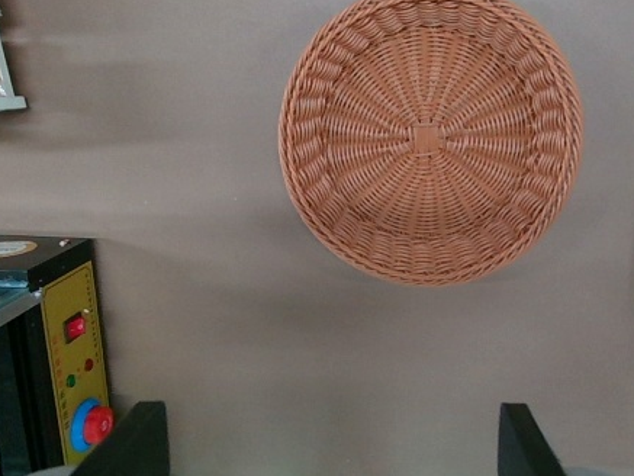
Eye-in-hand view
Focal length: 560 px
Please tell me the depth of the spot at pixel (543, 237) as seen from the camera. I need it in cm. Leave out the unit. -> 59
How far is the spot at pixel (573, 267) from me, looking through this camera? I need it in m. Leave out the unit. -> 0.60
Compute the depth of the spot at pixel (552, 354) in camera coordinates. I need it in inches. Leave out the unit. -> 25
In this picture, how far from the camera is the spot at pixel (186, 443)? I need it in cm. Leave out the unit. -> 74
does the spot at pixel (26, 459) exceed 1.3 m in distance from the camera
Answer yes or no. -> no
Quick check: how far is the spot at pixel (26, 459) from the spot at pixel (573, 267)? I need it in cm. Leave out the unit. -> 62
